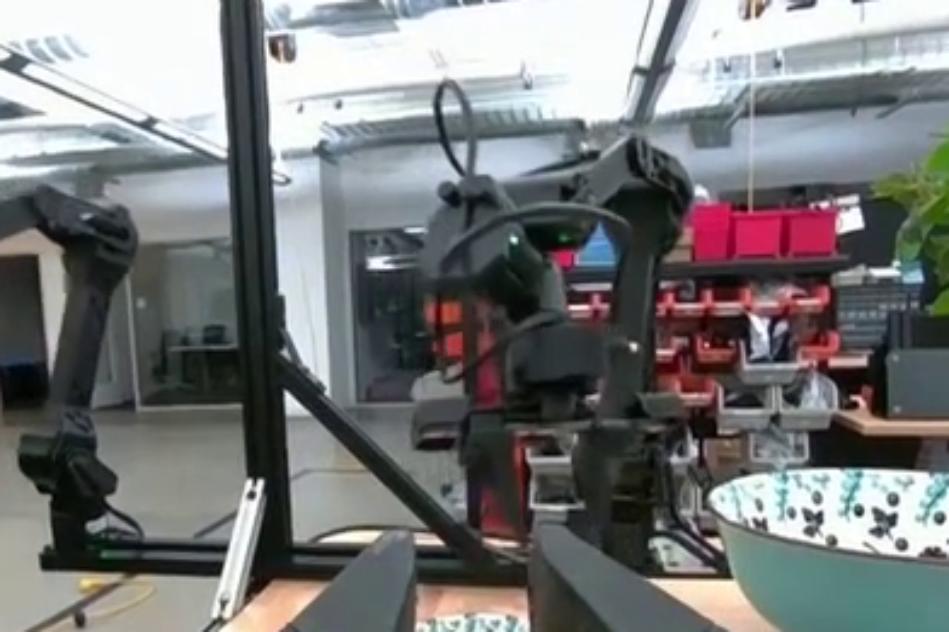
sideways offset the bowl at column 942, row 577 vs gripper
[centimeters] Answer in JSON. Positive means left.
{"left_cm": -14.2}
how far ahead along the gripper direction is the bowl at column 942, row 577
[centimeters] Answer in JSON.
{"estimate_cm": 8.9}
